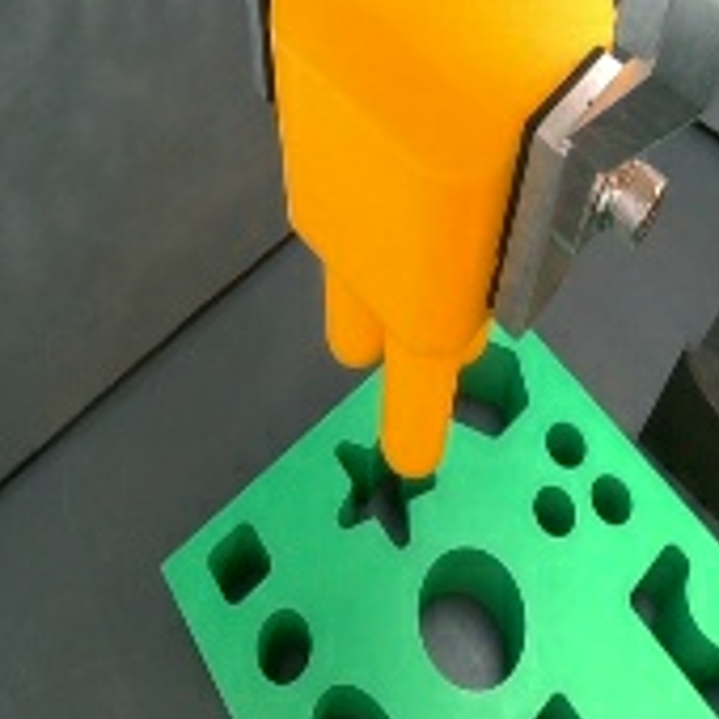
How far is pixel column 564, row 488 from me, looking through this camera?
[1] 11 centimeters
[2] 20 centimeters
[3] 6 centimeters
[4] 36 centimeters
[4] 36 centimeters
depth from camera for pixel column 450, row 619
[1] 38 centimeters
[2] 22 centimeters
[1] 38 centimeters
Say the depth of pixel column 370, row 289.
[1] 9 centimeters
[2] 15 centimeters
[2] 15 centimeters
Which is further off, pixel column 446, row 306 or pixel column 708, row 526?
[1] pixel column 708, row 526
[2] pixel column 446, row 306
[1] pixel column 708, row 526
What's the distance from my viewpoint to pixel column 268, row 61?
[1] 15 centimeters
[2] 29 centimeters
[1] 15 centimeters
